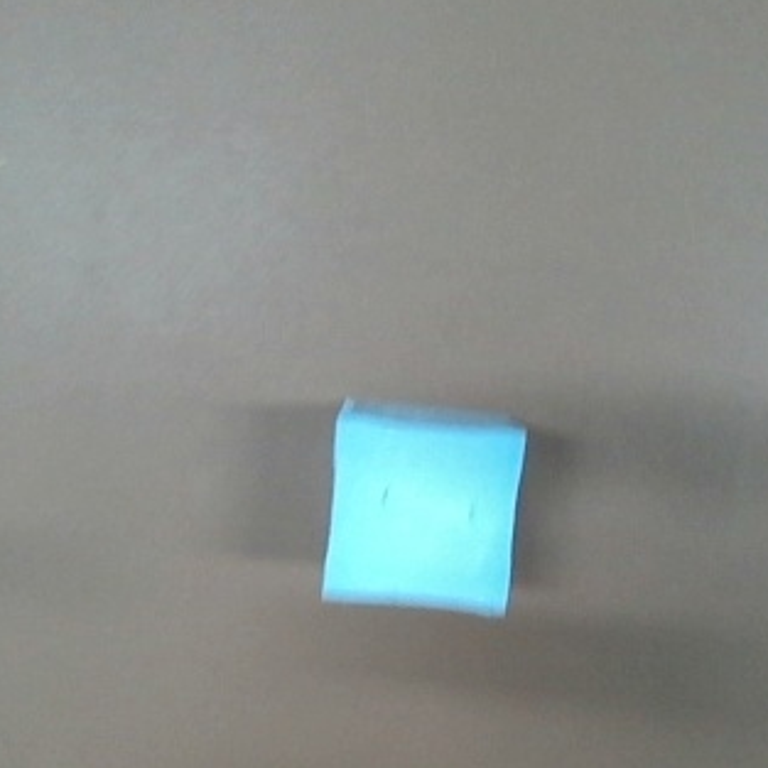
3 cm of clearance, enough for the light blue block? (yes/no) No
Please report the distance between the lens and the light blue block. 30.7 cm
